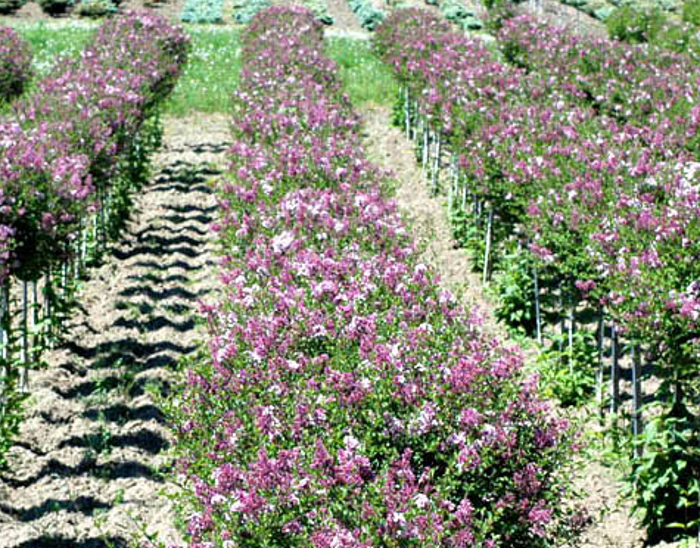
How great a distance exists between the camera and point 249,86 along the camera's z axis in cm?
2031

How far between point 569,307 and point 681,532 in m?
4.69

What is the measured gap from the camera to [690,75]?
19.7 metres

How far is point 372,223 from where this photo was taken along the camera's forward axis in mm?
10726

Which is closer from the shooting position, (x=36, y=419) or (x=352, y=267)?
(x=352, y=267)

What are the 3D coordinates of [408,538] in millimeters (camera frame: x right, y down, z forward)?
(282, 1263, 6090)

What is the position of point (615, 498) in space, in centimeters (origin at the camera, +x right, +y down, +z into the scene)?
(247, 209, 1187)

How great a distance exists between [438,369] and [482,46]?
1954 cm

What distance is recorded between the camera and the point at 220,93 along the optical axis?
34.5 meters

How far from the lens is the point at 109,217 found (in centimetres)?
2012

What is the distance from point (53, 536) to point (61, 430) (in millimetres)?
2557

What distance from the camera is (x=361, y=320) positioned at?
8169 mm

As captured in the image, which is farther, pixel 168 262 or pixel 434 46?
pixel 434 46

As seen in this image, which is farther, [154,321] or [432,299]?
[154,321]

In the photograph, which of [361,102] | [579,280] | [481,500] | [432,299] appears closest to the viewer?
[481,500]

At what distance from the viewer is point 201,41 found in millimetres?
41118

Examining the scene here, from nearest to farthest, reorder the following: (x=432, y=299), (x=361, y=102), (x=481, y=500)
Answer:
1. (x=481, y=500)
2. (x=432, y=299)
3. (x=361, y=102)

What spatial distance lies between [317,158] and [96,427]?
12.1 feet

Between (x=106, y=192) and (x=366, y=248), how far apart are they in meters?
10.3

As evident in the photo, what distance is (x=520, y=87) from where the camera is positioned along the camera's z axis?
19583mm

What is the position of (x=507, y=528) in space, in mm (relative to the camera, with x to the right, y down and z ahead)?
(871, 1403, 7041)

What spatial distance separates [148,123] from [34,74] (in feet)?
10.8

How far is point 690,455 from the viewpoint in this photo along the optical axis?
1089 cm
